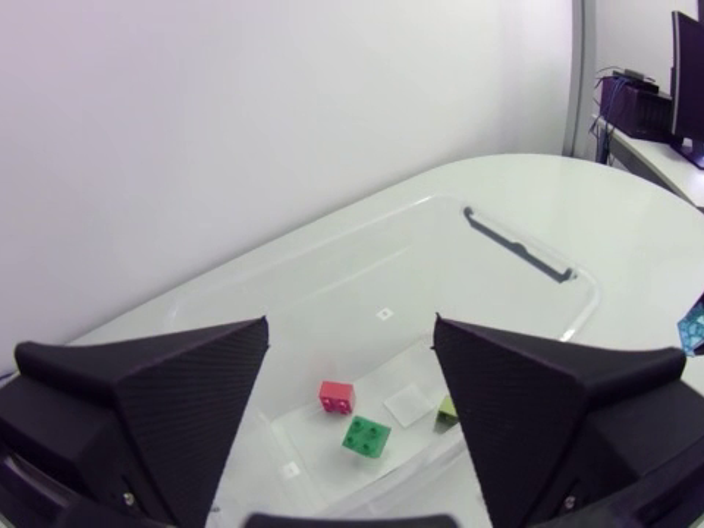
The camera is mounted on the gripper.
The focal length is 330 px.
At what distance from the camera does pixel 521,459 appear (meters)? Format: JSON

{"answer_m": 0.057}

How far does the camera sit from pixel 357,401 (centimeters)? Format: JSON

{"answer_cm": 34.2}

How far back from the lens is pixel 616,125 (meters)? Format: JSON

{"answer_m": 0.908}

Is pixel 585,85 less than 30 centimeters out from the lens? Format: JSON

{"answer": false}

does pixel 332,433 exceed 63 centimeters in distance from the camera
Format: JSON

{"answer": false}

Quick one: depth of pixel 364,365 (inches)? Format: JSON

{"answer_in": 14.1}

